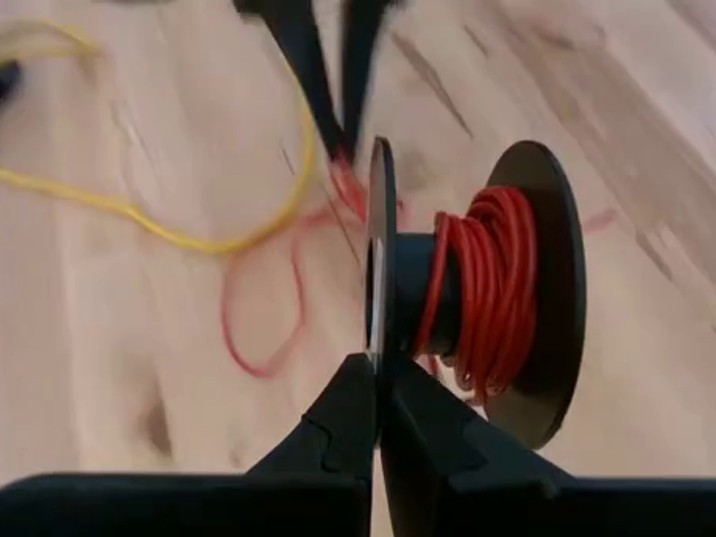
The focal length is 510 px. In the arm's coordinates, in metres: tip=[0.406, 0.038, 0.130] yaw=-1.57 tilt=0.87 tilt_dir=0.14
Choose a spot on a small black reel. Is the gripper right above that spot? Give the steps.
Small black reel: pixel (556, 312)
Where the gripper would land: (378, 374)
Offset right in the picture ≈ 0.035 m
Offset up in the picture ≈ 0.006 m
Picture right, in the arm's axes = (cos(yaw), sin(yaw)) = (cos(-1.57), sin(-1.57)) = (0.001, -1.000)
Picture up, in the arm's axes = (-sin(yaw), cos(yaw)) = (1.000, 0.001)
Move = offset right · picture right + offset up · picture up = 0.035 · (0.001, -1.000) + 0.006 · (1.000, 0.001) = (0.006, -0.035) m
Goal = tip + move = (0.406, 0.038) + (0.006, -0.035) = (0.412, 0.003) m
Distance to move = √(0.006² + (-0.035)²) = 0.036 m
Lined up (within 0.02 m)? 0.036 ≥ 0.02, so no
